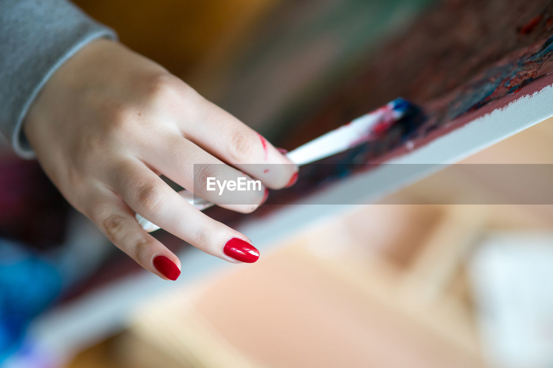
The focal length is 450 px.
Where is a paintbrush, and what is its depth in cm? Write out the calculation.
Position in the image: (328, 145)
Endpoints: (140, 224), (416, 107)
Apparent size = √((416 - 140)² + (224 - 107)²) = 300 px
Actual size ≈ 15.5 cm
Distance from the camera = focal length × actual size / apparent size = 450 × 15.5 / 300 = 23.2 cm
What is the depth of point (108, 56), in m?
0.234
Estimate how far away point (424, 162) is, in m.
0.208
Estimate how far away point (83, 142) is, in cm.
22.1
